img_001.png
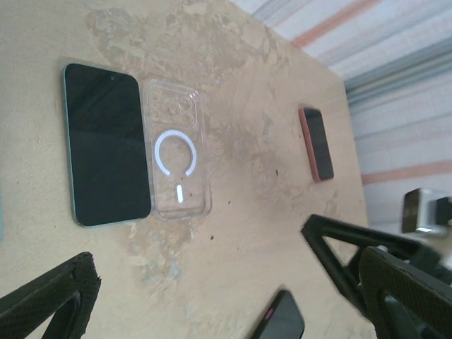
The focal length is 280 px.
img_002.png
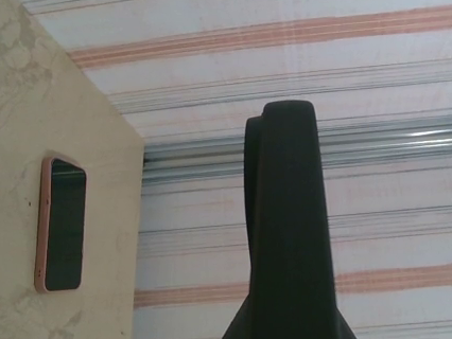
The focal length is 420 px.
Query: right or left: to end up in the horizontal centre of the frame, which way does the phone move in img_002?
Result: right
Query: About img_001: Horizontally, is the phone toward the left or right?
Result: left
